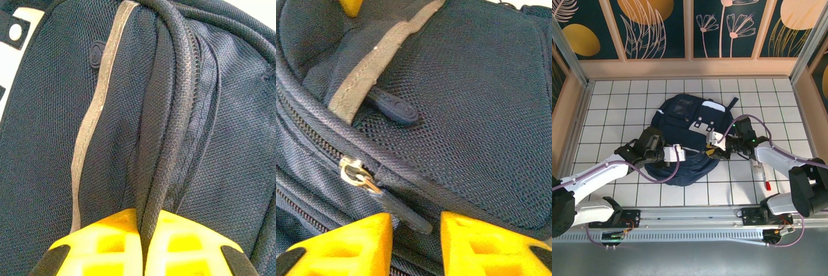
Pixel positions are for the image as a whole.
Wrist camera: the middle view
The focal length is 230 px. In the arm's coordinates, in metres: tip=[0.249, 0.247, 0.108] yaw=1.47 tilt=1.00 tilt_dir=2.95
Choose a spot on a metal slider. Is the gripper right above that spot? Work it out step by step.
Metal slider: at (354, 172)
Where the gripper would land: (415, 224)
Error right in the image ≈ -0.026 m
Error up in the image ≈ 0.015 m
Image right, in the arm's axes = (cos(yaw), sin(yaw)) = (cos(1.47), sin(1.47)) = (0.101, 0.995)
Image up, in the arm's axes = (-sin(yaw), cos(yaw)) = (-0.995, 0.101)
Move = error right × image right + error up × image up = -0.026 × (0.101, 0.995) + 0.015 × (-0.995, 0.101) = (-0.018, -0.024) m
Goal = tip + move = (0.249, 0.247) + (-0.018, -0.024) = (0.231, 0.223) m
Distance to move = √((-0.018)² + (-0.024)²) = 0.030 m
Lined up (within 0.02 m)? 0.030 ≥ 0.02, so no
